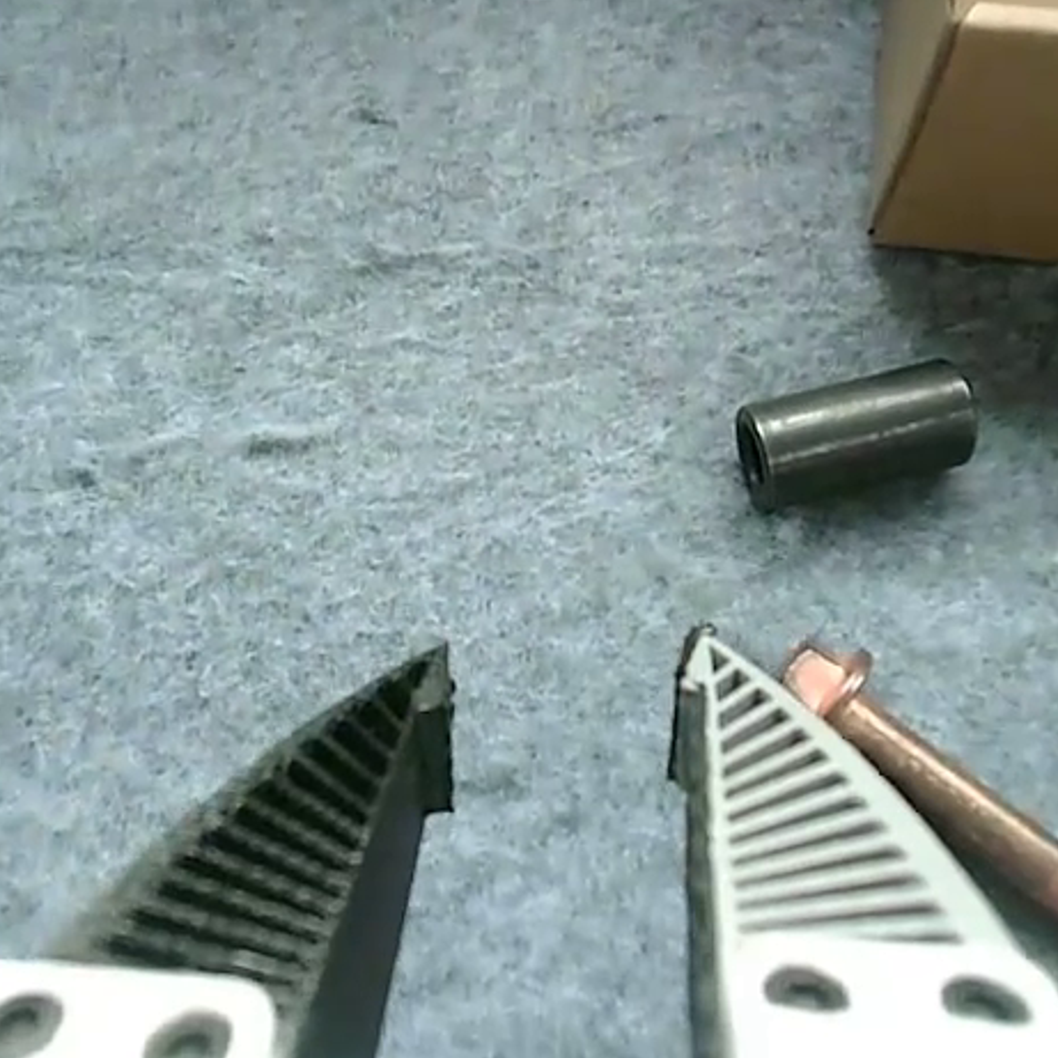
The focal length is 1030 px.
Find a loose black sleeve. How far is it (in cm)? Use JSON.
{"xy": [857, 432], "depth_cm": 16.3}
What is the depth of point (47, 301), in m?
0.206
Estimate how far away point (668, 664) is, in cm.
16.8
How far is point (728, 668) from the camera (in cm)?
11.6
